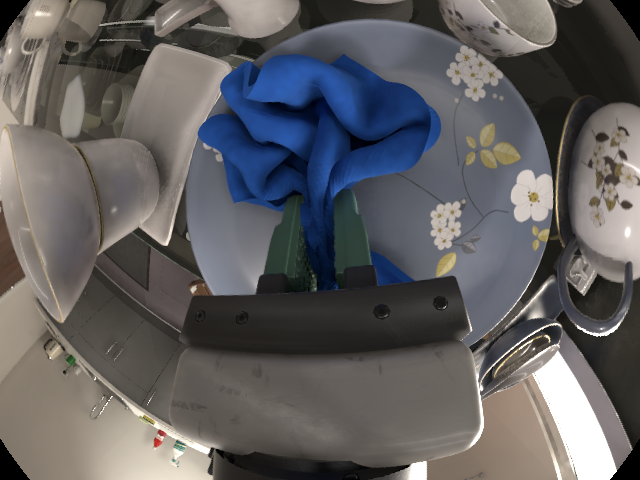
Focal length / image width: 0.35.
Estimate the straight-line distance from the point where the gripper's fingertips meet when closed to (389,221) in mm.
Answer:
41

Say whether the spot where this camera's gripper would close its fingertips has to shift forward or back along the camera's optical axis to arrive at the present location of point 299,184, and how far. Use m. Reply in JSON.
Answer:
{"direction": "back", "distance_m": 0.023}

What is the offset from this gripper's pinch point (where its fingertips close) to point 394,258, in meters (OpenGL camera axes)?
(0.047, -0.025, -0.016)

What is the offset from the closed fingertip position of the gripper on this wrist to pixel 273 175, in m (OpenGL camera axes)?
(-0.027, 0.021, 0.016)

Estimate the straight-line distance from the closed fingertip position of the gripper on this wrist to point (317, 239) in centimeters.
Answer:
3.0

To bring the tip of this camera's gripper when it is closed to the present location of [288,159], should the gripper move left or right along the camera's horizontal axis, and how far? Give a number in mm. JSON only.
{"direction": "left", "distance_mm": 20}

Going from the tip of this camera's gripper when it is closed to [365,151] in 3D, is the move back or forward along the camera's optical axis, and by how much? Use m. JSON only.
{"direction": "back", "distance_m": 0.039}

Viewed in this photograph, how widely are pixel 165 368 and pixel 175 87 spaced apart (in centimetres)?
206.7

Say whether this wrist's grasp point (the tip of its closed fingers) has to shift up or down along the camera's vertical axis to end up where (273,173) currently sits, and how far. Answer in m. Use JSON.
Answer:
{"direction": "up", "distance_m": 0.024}

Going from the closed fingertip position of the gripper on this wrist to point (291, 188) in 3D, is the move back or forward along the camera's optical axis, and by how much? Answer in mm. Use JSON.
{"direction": "back", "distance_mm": 19}

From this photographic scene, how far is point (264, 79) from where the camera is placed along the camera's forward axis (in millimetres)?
70

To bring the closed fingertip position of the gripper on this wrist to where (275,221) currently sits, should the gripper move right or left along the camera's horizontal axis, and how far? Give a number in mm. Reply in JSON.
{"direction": "left", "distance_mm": 32}

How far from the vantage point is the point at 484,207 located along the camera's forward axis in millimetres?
125

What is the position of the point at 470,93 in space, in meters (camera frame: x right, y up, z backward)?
(0.091, 0.088, -0.095)

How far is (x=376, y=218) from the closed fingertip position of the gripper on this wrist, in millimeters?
33

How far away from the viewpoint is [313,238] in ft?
0.335

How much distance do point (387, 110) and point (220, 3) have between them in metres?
0.105

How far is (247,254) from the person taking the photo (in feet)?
0.516

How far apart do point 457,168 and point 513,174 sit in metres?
0.048

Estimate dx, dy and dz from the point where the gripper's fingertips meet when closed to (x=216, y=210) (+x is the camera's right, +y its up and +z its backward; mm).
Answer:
(-73, 7, -12)
